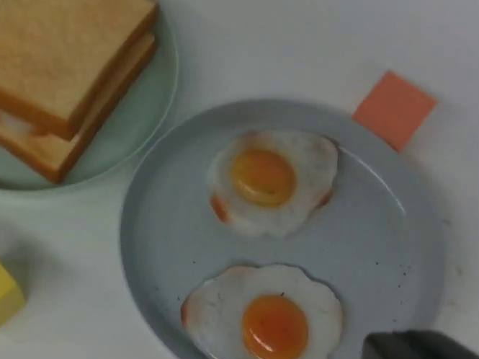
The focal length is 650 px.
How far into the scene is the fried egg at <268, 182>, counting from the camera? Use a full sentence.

The camera is separated from the fried egg at <268, 182> by 15.7 in.

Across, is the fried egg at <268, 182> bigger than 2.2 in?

yes

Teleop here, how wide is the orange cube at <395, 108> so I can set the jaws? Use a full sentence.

The span of the orange cube at <395, 108> from edge to edge is 1.3 in.

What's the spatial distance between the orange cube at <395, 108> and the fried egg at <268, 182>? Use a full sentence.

The 3D distance between the orange cube at <395, 108> and the fried egg at <268, 182> comes to 3.4 in.

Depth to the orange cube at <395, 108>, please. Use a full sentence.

Along the camera's viewing axis, the orange cube at <395, 108> is 15.4 in out.

